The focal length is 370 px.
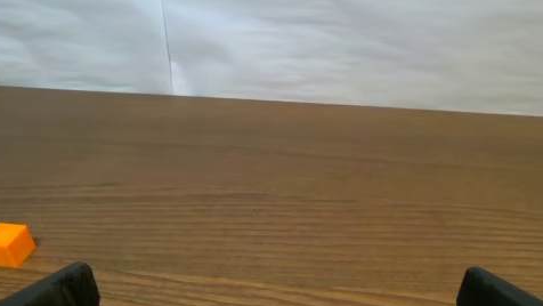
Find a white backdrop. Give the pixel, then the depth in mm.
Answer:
[371, 31], 573 mm

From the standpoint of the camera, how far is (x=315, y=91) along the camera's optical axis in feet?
2.067

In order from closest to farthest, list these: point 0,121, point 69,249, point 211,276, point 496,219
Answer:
point 211,276, point 69,249, point 496,219, point 0,121

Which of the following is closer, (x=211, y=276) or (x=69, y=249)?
(x=211, y=276)

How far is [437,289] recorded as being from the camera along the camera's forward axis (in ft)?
0.999

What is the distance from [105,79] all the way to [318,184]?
1.436ft

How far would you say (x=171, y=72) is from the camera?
636 millimetres

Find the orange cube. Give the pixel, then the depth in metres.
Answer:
[6,243], 0.310 metres

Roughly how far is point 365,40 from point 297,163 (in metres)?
0.242

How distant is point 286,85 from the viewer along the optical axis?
629 mm

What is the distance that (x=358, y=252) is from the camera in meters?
0.340

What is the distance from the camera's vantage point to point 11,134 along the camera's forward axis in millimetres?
525

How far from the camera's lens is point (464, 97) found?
2.006 feet

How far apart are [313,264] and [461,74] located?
436 mm

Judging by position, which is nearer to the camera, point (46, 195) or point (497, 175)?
point (46, 195)

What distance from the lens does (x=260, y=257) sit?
0.333 m

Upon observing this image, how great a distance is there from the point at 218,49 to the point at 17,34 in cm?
33.7

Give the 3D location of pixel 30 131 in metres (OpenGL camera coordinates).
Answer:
(-0.342, 0.030, -0.533)

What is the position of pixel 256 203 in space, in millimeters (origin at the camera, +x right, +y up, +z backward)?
(-16, -55, -403)
